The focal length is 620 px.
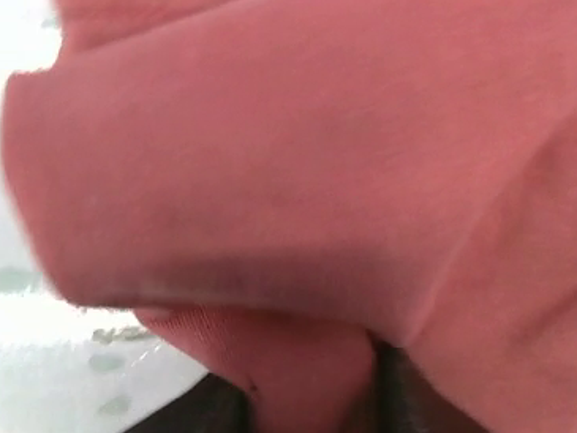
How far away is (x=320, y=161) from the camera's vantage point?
0.113 m

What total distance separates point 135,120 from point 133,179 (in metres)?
0.010

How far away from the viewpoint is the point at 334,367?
0.122 metres

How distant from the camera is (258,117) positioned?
113 millimetres

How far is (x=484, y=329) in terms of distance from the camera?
0.138 meters

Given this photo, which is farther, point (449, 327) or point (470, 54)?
point (449, 327)

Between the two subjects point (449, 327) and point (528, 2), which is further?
point (449, 327)

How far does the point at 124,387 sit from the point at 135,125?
71mm

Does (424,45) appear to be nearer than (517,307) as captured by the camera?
Yes

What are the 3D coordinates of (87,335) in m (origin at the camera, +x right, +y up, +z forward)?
(-0.047, -0.029, 0.151)

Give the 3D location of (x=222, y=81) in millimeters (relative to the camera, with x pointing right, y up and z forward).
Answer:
(-12, 24, 114)

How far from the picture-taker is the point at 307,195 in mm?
114

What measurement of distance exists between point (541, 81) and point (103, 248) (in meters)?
0.091

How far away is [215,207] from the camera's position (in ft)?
0.378

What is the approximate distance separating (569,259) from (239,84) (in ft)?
0.276

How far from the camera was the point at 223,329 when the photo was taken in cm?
12.1

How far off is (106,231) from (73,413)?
0.062 m

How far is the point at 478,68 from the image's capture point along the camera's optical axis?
4.51 inches

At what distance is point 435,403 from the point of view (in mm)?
98

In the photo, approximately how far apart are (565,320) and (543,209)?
0.096 feet

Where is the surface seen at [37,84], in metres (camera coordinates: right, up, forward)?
(-0.045, 0.024, 0.119)
